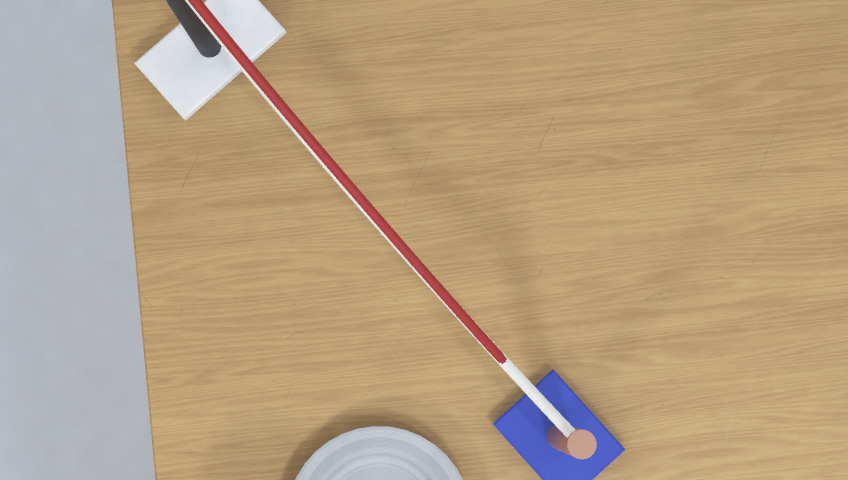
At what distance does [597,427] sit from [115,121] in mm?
1211

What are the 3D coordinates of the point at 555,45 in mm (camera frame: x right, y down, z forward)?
(122, -180, 1433)

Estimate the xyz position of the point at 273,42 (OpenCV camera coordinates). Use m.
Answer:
(-0.138, -0.181, 1.425)

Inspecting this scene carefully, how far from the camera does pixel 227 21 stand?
1419 mm

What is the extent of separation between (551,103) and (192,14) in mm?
353

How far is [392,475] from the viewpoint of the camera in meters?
1.391

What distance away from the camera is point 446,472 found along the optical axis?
1.380 m

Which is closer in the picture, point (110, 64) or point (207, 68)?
point (207, 68)

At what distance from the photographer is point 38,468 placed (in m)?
2.312

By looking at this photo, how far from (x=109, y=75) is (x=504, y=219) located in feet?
3.693

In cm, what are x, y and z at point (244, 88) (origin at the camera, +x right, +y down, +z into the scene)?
(-16.5, -13.9, 142.8)

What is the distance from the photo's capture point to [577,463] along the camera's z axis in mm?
1382

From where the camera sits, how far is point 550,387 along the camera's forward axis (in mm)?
1388

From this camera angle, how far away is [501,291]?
141.1 centimetres

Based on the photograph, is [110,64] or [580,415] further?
[110,64]

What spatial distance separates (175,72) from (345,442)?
369mm

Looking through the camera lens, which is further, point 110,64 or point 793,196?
point 110,64

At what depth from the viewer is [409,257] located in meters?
1.235

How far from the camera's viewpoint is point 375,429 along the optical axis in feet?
4.528

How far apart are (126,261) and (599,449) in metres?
1.145

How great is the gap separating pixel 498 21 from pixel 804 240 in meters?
0.345
